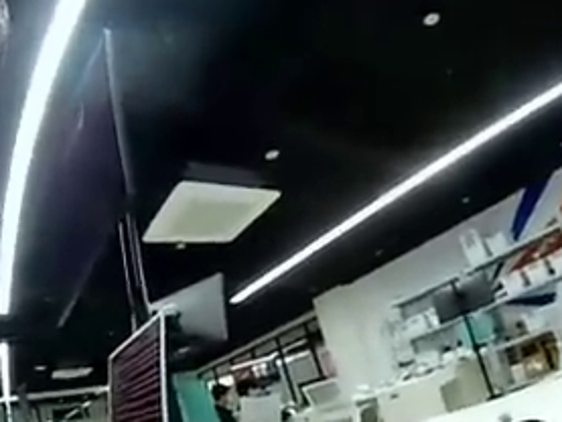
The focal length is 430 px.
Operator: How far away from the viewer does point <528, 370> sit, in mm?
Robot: roughly 4087 mm
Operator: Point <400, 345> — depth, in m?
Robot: roughly 4.900 m
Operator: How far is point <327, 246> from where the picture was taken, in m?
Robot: roughly 4.897 m
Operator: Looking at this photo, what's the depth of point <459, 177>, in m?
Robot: roughly 4.317 m
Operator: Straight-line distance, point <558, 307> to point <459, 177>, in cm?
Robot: roughly 323.6 cm
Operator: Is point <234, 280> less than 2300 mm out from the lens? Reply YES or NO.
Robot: NO
